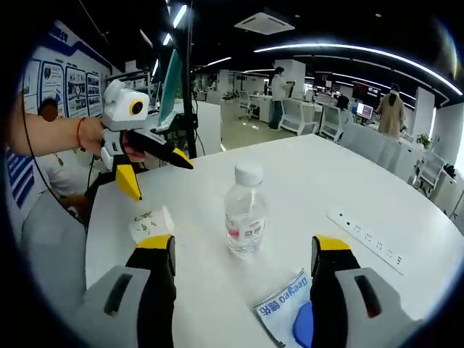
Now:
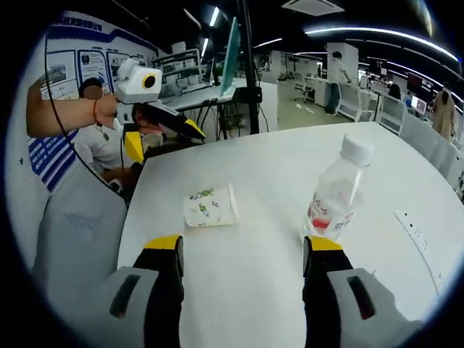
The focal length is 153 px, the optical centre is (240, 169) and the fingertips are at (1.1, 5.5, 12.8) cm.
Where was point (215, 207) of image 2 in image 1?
[154, 226]
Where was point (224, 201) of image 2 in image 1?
[159, 221]
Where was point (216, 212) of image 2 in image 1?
[155, 230]
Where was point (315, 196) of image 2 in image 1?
[225, 211]
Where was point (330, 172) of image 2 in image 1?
[233, 193]
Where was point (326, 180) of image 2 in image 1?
[235, 199]
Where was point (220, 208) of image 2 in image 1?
[158, 227]
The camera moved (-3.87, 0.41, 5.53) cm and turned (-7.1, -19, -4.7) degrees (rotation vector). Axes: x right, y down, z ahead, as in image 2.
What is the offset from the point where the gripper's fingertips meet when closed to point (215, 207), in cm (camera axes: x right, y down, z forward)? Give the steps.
Match in image 1: (154, 226)
Lens distortion: too large to triangulate
Depth by eye ~ 21.5 cm
Right of the camera ~ -3.6 cm
Down from the camera ~ 5.6 cm
Offset = (right, down, depth) - fingertips = (-3.6, 5.6, 21.5) - (1.1, 5.5, 12.8) = (-4.7, 0.1, 8.7) cm
Between the fingers? no
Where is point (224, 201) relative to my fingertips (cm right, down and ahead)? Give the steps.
Match in image 1: (159, 221)
Lens distortion: too large to triangulate
Depth by eye ~ 21.6 cm
Right of the camera = (x - centre x) * depth / focal length = (224 - 240) * 21.6 / 153 = -2.3 cm
Down from the camera = (y - centre y) * depth / focal length = (201 - 169) * 21.6 / 153 = 4.5 cm
Offset = (right, down, depth) - fingertips = (-2.3, 4.5, 21.6) - (1.1, 5.5, 12.8) = (-3.4, -1.0, 8.8) cm
Between the fingers? no
